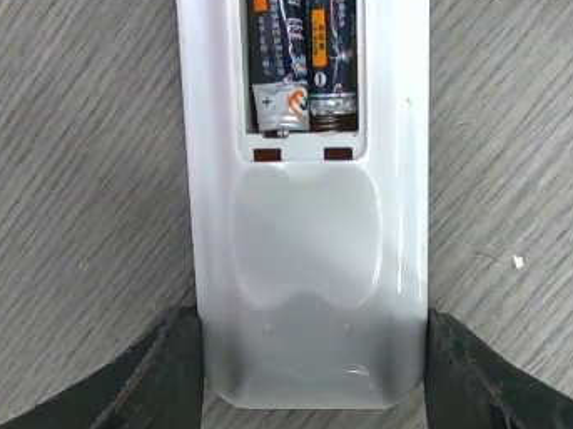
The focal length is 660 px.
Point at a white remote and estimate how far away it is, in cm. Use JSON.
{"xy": [309, 277], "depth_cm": 13.0}
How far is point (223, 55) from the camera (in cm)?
12.2
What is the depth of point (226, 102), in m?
0.124
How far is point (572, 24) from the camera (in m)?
0.139
